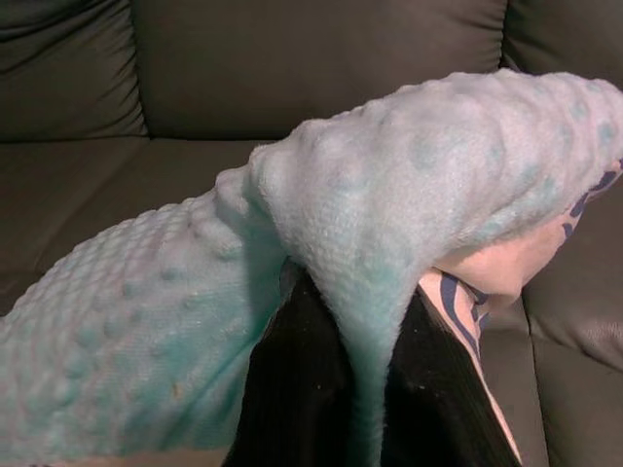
Question: please estimate depth for pixel (x=29, y=296)
Use cm. Digits only.
Answer: 14.3

Question: Pixel (x=492, y=195) is how far from the camera, in cm? Digits only.
Answer: 8.6

Question: Taking pixel (x=234, y=269) as the closer one, how much farther is pixel (x=405, y=39), in cm? Digits only.
Answer: 39.3

Question: what is distance of pixel (x=366, y=336) to the camera
Use cm. Digits only.
Answer: 6.2

Question: Guess how far pixel (x=453, y=226) is from the lens. Use cm. Digits only.
Answer: 7.2

Question: does pixel (x=115, y=83) exceed 120cm in distance from the camera
(yes/no)
Answer: No.

Question: Give me the direct distance from pixel (x=29, y=296) to pixel (x=366, y=336). Use cm. Digits only.
Answer: 13.7

